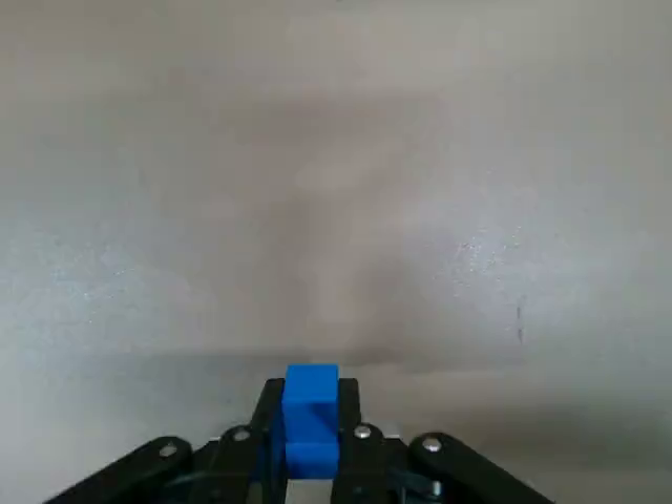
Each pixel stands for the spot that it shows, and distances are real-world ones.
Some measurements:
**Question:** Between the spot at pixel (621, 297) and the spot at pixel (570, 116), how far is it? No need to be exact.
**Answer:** It comes to 3 in.

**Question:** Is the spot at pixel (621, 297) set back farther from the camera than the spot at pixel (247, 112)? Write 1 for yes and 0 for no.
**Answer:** 1

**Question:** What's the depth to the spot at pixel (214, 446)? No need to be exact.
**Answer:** Looks like 4 in.

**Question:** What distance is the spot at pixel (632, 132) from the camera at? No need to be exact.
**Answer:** The camera is 6 in from the spot at pixel (632, 132).

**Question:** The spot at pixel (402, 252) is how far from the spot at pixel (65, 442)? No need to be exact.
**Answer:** Straight line: 8 in.

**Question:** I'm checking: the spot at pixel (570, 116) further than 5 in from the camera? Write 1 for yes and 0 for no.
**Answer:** 1

